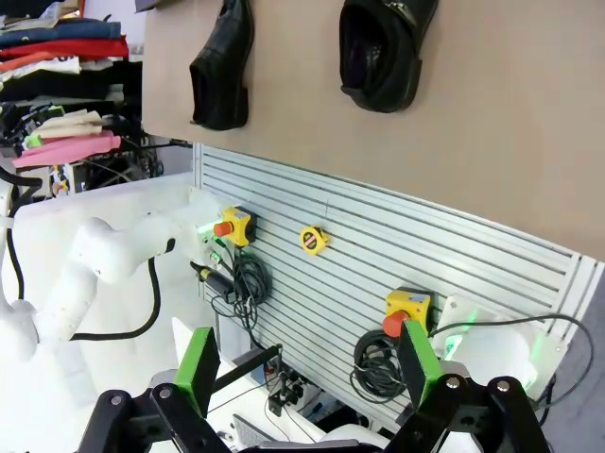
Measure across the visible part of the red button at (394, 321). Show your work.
Real span ~ 4.7 cm
Endpoints: (388, 334), (401, 310)
Span in pixels = sqrt((401 - 388)**2 + (334 - 310)**2) = 27 px
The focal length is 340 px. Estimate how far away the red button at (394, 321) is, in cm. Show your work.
Distance from the camera = focal length * real span / span in pixels = 340 * 4.7 / 27 = 59.2 cm
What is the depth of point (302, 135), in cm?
53.3
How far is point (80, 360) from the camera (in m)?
1.81
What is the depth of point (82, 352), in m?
1.81
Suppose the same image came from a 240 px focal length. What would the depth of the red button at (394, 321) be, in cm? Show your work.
Distance from the camera = focal length * real span / span in pixels = 240 * 4.7 / 27 = 41.8 cm
